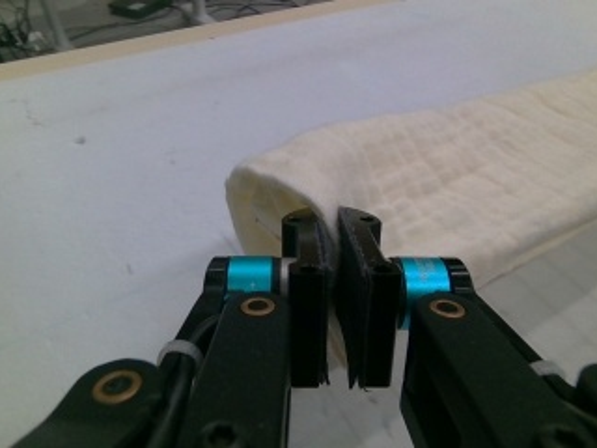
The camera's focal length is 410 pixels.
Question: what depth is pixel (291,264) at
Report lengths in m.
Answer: 0.081 meters

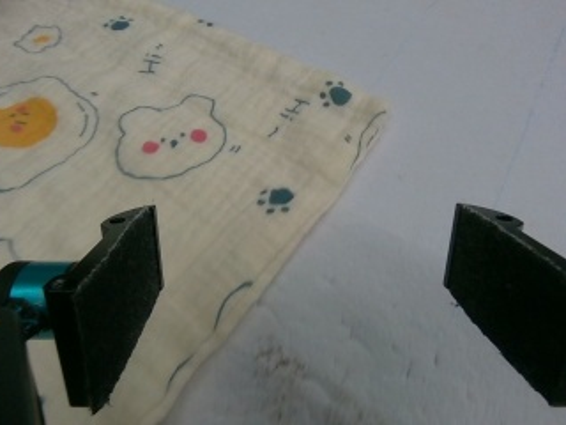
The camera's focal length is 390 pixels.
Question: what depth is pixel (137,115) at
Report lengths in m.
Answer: 0.189 meters

